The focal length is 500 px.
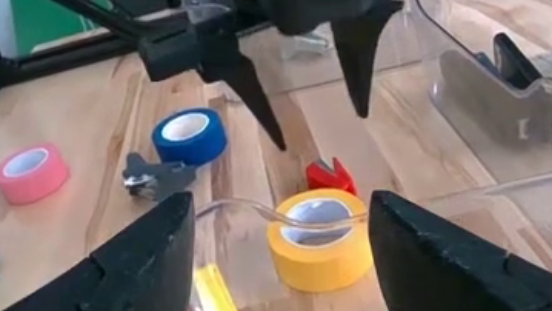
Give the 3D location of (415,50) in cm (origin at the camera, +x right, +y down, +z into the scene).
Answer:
(13.3, -10.1, 48.1)

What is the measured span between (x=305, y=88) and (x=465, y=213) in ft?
0.74

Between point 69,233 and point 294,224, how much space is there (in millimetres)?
189

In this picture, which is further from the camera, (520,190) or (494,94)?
(494,94)

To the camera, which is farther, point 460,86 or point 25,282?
point 460,86

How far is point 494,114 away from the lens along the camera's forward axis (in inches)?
14.06

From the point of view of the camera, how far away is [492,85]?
35.1 cm

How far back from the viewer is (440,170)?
347mm

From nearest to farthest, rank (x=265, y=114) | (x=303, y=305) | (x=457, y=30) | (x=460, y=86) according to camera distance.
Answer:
1. (x=303, y=305)
2. (x=265, y=114)
3. (x=460, y=86)
4. (x=457, y=30)

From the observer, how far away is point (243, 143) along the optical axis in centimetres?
43.0

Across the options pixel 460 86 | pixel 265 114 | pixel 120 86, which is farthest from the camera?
pixel 120 86

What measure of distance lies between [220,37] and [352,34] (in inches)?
3.21

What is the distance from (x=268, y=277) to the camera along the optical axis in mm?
298

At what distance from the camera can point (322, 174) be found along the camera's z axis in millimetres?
346

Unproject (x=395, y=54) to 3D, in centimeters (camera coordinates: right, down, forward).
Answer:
(11.4, -9.7, 48.1)

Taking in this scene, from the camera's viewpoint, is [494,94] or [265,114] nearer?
[265,114]

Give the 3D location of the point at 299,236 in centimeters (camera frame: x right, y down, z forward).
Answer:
(1.3, 4.6, 29.0)

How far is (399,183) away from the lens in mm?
343

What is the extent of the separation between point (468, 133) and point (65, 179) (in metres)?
0.34

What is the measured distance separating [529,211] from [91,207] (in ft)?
1.03

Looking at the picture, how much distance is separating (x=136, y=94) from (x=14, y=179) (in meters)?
0.20

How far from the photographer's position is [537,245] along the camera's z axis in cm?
27.8

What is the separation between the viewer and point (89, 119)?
0.55 metres
